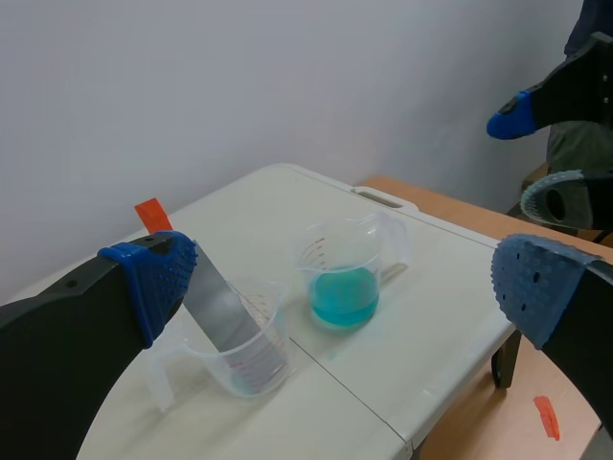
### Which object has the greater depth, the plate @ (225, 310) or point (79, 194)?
point (79, 194)

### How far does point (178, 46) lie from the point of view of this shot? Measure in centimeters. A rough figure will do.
67cm

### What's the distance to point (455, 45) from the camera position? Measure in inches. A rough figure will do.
46in

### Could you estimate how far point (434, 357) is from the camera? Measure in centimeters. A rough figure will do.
35cm

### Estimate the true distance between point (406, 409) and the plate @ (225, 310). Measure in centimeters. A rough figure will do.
18cm

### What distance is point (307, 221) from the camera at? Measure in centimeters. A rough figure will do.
58cm

